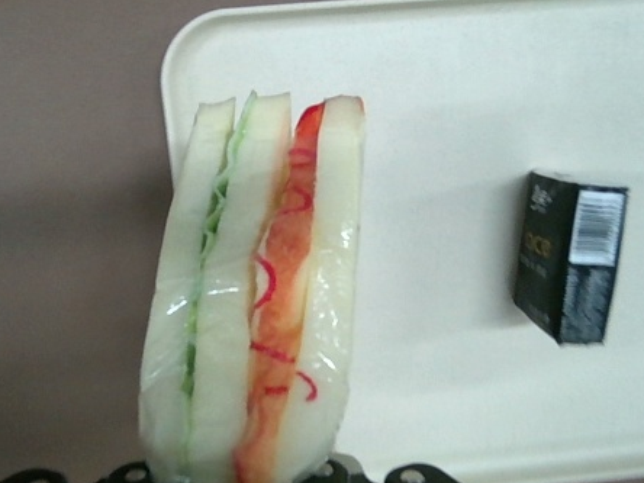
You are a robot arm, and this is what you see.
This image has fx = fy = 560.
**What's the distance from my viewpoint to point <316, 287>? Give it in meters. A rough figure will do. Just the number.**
0.13

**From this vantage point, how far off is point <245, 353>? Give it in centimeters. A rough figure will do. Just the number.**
12

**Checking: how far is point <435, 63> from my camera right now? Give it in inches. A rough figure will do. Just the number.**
11

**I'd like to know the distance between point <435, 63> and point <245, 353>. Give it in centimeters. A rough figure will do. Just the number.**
21

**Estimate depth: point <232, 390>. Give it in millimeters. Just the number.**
114

